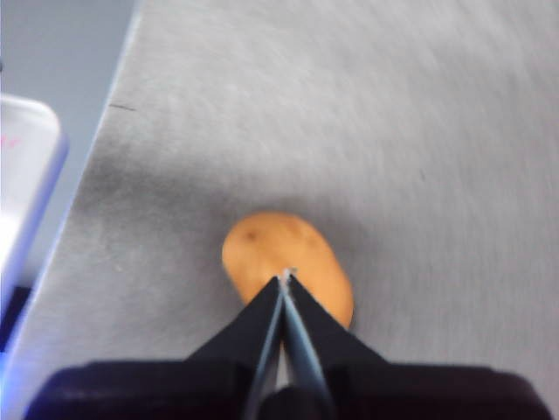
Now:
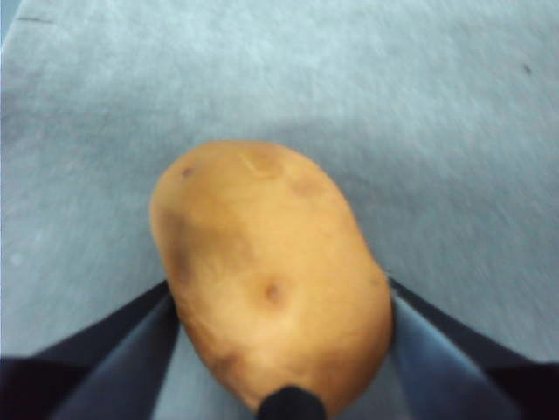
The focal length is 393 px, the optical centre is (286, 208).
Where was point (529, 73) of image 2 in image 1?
[424, 180]
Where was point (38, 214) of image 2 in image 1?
[132, 240]
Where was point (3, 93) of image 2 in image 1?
[104, 157]
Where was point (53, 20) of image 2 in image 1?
[135, 109]
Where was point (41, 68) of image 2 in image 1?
[129, 142]
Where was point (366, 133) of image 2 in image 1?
[329, 205]
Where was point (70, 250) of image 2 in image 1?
[153, 263]
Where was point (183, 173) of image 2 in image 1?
[249, 236]
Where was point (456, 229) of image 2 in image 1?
[373, 266]
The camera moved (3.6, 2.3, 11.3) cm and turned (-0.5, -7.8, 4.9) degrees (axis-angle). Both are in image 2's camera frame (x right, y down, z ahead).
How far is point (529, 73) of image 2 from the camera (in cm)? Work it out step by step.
In image 1: (424, 180)
Lens distortion: small
Without the rotation = (424, 180) rotated by (0.5, 7.8, -4.9) degrees = (484, 160)
Parallax in y = 160 - 73 = 87 px
Pixels from centre = 160 - 208 = -48 px
Depth = (focal length × move down - pixels from centre × move ahead) / parallax = (393 × 2.3 - (-48) × 11.3) / 87 = (903.9 - (-542.4)) / 87 = 1446.3 / 87 = 16.6 cm
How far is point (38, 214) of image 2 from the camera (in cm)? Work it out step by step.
In image 1: (132, 240)
Lens distortion: small
Without the rotation = (132, 240) rotated by (0.5, 7.8, -4.9) degrees = (194, 246)
Parallax in x = 194 - 38 = 156 px
Pixels from centre = 194 - 286 = -92 px
Depth = (focal length × move right - pixels from centre × move ahead) / parallax = (393 × 3.6 - (-92) × 11.3) / 156 = (1414.8 - (-1039.6)) / 156 = 2454.4 / 156 = 15.7 cm
